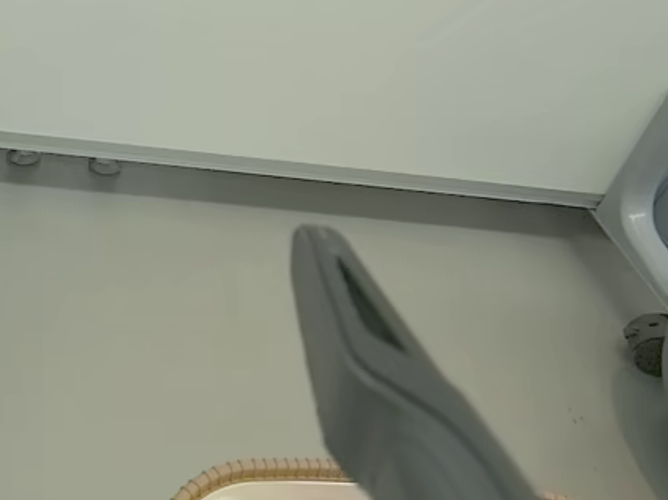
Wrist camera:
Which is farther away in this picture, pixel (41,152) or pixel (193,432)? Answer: pixel (41,152)
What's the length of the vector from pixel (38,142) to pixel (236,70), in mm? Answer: 226
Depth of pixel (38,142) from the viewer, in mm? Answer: 793
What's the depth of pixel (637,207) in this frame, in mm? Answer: 1011
